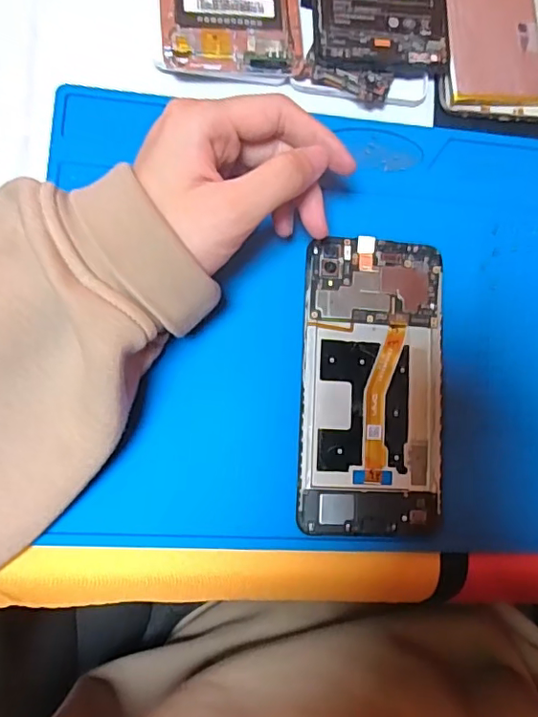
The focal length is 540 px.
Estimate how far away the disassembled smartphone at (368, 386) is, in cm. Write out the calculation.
Edges: (372, 236), (366, 535)
Actual size parallel to the image plane: about 15.1 cm
Size in the image = sqrt((372 - 366)^2 + (535 - 236)^2) = 299 px
Depth = focal length * actual size / size in the image = 540 * 15.1 / 299 = 27.3 cm
